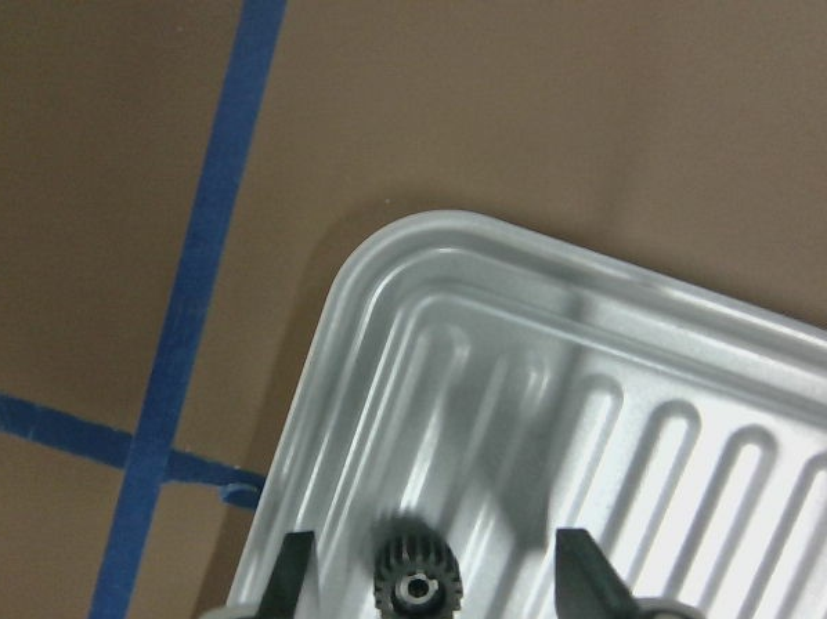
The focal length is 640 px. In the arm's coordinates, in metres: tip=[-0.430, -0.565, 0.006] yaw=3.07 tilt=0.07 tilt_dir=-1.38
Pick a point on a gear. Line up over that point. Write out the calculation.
Gear: pixel (419, 590)
Going straight down, the gripper lands at: (434, 562)
Gap right in the image ≈ -0.004 m
Gap up in the image ≈ -0.005 m
Image right, in the arm's axes = (cos(yaw), sin(yaw)) = (cos(3.07), sin(3.07)) = (-0.997, 0.072)
Image up, in the arm's axes = (-sin(yaw), cos(yaw)) = (-0.072, -0.997)
Move = gap right · image right + gap up · image up = -0.004 · (-0.997, 0.072) + (-0.005) · (-0.072, -0.997) = (0.004, 0.005) m
Goal = tip + move = (-0.430, -0.565) + (0.004, 0.005) = (-0.426, -0.560) m
Length of the move = √(0.004² + 0.005²) = 0.006 m
Lined up already (within 0.02 m)? 0.006 < 0.02, so yes
